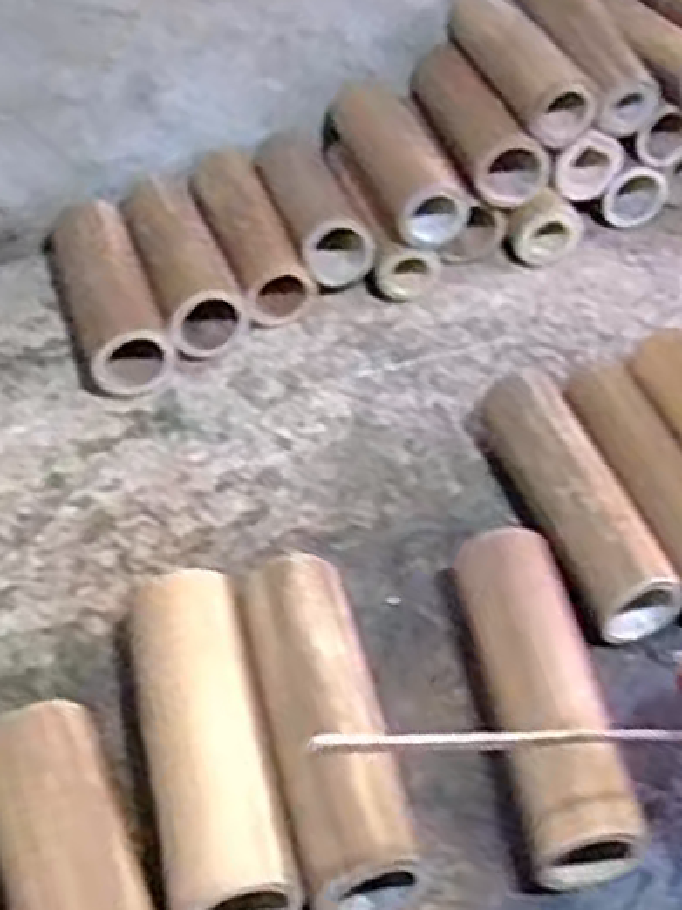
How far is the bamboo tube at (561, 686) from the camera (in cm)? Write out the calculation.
Edges: (504, 529), (599, 883)
Real size: about 18.9 cm
Size in the image = sqrt((599 - 504)^2 + (883 - 529)^2) = 367 px
Focal length: about 1170 px
Distance = focal length * real size / size in the image = 1170 * 18.9 / 367 = 60.3 cm
